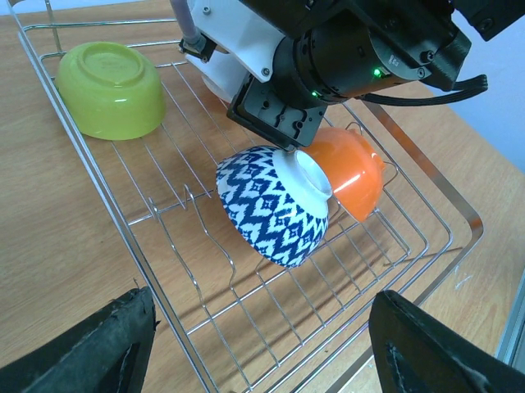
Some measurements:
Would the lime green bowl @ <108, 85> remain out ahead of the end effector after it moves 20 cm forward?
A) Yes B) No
A
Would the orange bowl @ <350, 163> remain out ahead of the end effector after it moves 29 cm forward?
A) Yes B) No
B
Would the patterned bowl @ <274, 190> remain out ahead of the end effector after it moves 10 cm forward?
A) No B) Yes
B
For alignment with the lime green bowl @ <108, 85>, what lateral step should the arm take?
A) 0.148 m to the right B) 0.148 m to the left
B
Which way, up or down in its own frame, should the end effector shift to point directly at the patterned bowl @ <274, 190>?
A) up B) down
B
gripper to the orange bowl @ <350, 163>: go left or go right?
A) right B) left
A
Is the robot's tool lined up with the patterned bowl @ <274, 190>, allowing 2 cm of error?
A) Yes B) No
B
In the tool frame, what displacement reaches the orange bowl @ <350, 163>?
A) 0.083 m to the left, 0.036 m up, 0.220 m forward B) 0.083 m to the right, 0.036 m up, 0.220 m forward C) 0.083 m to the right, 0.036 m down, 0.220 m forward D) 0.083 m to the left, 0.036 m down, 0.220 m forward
C
